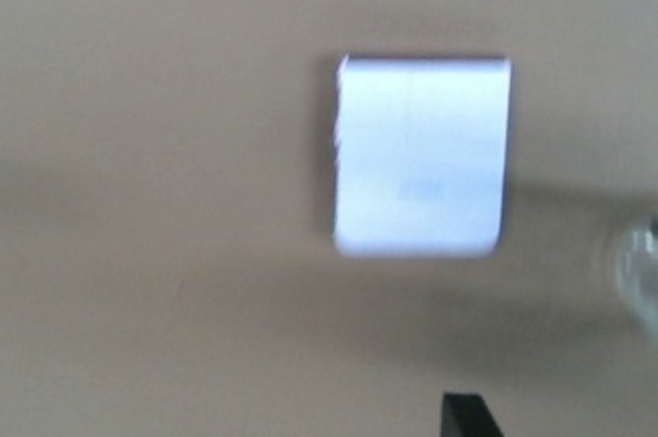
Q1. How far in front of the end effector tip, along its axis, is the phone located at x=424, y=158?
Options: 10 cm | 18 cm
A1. 18 cm

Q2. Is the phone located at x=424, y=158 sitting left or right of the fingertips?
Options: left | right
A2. right

